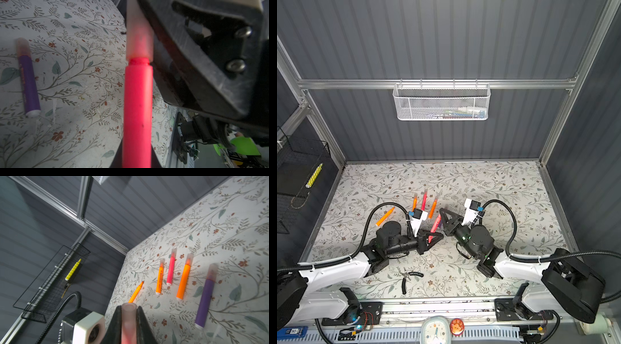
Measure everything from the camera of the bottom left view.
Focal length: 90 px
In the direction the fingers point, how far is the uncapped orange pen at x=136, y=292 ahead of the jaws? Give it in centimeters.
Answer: 24.8 cm.
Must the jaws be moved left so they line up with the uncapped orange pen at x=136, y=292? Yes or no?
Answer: No.
